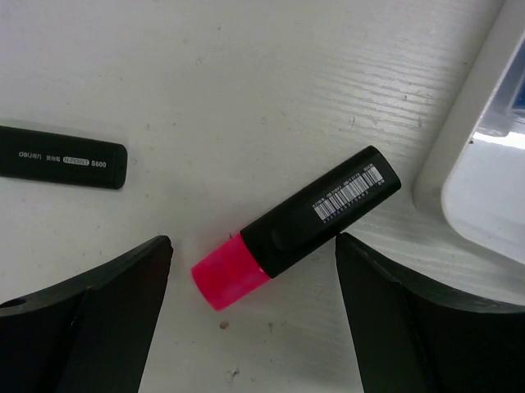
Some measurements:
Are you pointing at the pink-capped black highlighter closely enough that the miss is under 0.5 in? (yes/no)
no
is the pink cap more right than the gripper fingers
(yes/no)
no
